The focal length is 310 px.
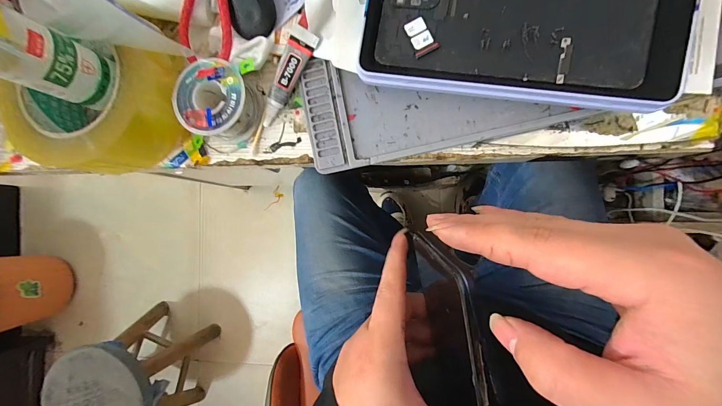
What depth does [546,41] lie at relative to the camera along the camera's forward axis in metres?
0.19

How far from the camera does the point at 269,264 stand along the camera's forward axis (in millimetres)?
1056

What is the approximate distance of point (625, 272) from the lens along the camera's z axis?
0.11m

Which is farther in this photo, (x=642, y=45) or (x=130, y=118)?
(x=130, y=118)

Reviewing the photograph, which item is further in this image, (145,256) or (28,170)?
(145,256)

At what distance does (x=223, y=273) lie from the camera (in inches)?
42.84

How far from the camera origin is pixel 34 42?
0.18 m

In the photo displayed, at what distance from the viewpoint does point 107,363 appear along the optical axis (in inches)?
31.00

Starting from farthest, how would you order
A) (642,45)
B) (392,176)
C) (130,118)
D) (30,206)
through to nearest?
(30,206), (392,176), (130,118), (642,45)

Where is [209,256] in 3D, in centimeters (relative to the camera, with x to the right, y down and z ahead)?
(-52.4, 18.6, 108.0)

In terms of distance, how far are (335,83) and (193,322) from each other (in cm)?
112.2

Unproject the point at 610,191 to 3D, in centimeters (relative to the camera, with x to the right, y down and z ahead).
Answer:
(46.6, -2.2, 58.8)

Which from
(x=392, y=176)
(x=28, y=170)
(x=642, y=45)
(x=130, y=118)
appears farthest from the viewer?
(x=392, y=176)

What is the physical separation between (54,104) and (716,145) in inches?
18.64

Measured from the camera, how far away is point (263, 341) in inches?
41.70

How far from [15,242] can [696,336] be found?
1936mm

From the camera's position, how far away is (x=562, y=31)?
0.19 meters

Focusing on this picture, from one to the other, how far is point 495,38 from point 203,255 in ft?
3.65

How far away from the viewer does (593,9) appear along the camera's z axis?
19.0 cm

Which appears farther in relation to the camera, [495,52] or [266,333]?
[266,333]

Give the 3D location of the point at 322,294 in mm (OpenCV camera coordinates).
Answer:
(-57, 135, 460)

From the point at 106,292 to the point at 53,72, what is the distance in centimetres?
127.7

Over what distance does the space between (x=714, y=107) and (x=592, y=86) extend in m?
0.08
